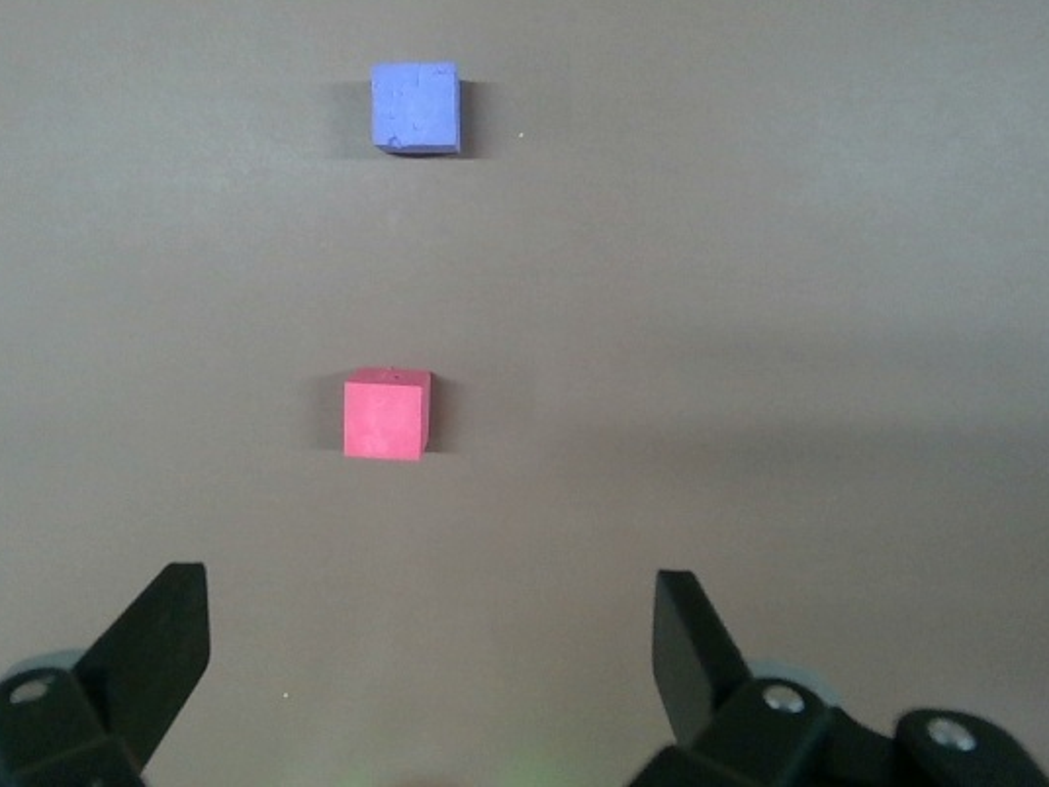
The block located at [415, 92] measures 6 cm across.
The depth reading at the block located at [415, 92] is 55 cm.
